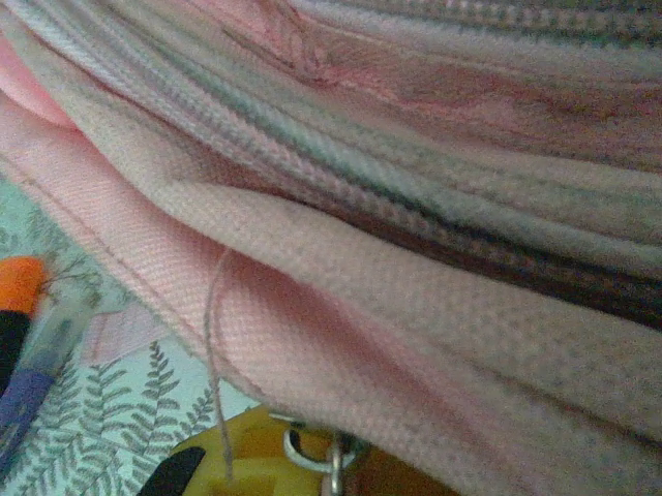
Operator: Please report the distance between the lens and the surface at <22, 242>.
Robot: 0.253 m
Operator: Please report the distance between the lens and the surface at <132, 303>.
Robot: 0.204 m
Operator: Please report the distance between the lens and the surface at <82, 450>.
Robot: 0.173 m
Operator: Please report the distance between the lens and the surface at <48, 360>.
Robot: 0.202 m
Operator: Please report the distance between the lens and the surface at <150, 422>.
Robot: 0.170 m
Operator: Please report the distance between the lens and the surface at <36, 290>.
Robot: 0.224 m
